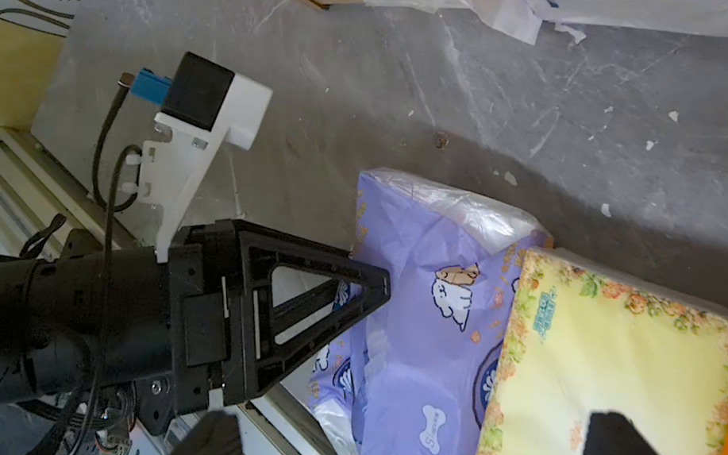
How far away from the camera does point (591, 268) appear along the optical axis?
0.235m

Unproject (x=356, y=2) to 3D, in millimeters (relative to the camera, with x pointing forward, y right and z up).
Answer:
(355, -4, 146)

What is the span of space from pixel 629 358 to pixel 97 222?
46.0 centimetres

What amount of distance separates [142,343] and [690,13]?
27.0cm

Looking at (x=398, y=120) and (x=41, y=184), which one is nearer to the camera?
(x=398, y=120)

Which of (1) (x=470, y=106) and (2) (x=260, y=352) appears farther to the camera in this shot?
(1) (x=470, y=106)

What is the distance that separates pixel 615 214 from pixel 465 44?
130 mm

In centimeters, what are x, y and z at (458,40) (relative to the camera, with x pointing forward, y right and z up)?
(32.3, 6.1, 11.0)

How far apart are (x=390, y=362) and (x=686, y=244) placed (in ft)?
0.505

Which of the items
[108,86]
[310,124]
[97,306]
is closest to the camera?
[97,306]

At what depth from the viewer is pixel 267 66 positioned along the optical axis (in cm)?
41.4

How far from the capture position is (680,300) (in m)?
0.214

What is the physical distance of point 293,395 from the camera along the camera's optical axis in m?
0.378

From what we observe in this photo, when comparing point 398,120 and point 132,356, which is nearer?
point 132,356

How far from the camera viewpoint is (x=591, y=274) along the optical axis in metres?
0.230

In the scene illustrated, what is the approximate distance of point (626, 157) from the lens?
0.267 meters

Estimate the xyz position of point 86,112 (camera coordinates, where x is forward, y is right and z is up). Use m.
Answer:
(0.552, -0.279, 0.112)

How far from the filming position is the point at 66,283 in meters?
0.250

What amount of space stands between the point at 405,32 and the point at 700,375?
0.245m

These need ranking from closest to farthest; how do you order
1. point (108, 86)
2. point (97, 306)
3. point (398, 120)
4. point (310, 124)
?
point (97, 306) → point (398, 120) → point (310, 124) → point (108, 86)

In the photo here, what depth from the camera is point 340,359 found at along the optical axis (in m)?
0.310

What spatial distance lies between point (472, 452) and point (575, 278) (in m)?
0.087

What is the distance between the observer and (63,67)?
1.920 ft
